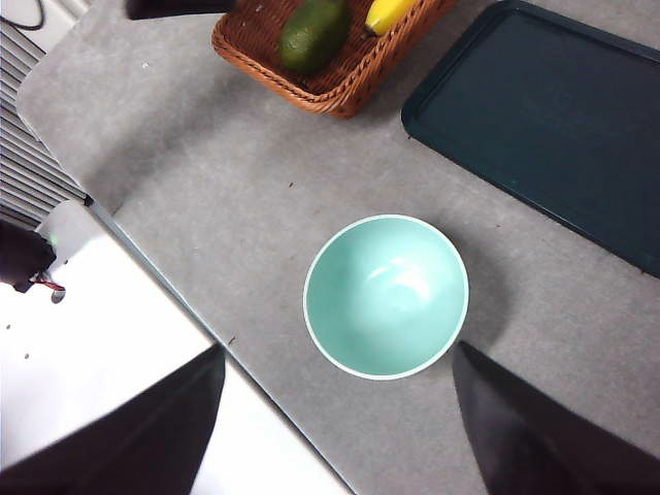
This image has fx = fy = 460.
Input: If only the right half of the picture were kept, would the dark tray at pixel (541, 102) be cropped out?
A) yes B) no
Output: B
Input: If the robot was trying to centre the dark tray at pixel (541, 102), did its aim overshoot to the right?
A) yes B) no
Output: B
